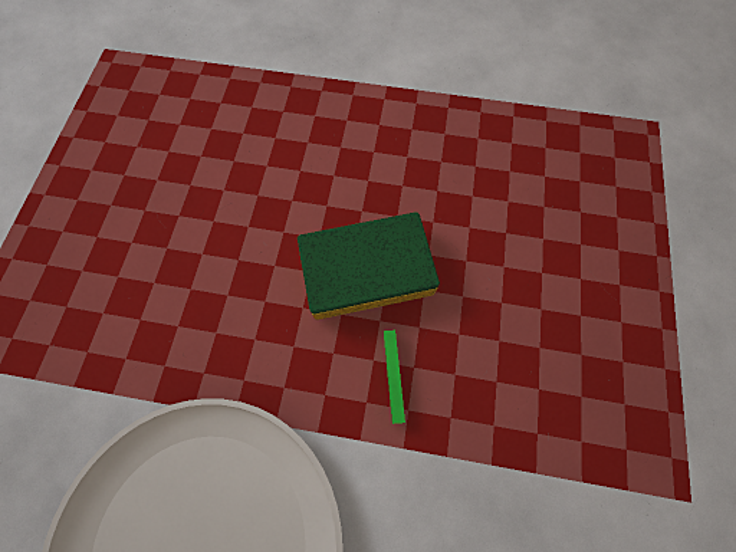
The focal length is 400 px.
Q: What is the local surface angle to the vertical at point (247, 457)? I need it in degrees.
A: 90
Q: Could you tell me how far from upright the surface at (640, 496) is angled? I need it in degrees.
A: 89
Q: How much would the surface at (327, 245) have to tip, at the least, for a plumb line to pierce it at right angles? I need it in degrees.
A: 0
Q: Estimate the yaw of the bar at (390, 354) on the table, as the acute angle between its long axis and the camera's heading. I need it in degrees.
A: 4
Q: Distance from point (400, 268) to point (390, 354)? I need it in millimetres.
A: 62
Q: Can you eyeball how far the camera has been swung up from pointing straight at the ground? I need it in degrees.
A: 20
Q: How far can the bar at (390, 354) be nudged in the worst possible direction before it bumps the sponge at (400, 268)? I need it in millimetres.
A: 20
